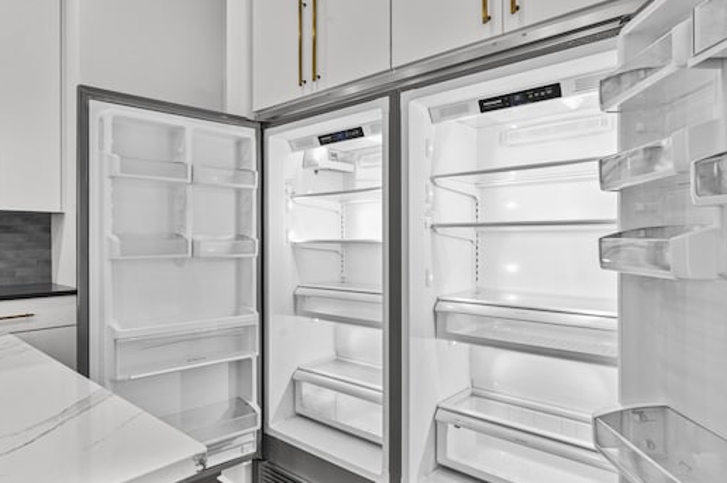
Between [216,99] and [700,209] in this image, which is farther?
[216,99]

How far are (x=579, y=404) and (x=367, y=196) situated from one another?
48.3 inches

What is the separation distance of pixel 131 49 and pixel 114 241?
140 centimetres

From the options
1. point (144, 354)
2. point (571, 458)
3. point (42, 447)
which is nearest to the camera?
point (42, 447)

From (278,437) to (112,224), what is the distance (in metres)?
1.21

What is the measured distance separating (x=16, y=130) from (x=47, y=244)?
2.29 feet

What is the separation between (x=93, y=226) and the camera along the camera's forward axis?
1727mm

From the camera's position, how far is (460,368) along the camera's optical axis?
6.43 ft

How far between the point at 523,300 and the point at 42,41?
8.82ft

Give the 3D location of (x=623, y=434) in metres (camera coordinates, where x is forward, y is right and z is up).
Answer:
(0.88, 0.46, -0.34)

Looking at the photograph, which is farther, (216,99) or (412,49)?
(216,99)

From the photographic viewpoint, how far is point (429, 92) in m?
1.68

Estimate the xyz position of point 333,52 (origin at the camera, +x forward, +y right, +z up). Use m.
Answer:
(1.91, -0.12, 0.75)

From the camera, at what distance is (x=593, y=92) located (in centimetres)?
150

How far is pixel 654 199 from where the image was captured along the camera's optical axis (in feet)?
3.26

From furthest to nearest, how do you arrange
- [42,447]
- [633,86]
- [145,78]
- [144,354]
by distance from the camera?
[145,78] → [144,354] → [633,86] → [42,447]

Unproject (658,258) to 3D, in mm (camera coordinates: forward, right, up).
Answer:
(772, 453, -26)

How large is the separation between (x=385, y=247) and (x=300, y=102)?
0.77 meters

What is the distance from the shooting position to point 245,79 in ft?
7.49

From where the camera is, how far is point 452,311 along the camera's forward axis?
1.73 metres

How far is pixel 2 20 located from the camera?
2.29 meters

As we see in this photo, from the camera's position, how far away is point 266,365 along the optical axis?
2.26 meters

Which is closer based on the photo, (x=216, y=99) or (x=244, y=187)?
(x=244, y=187)
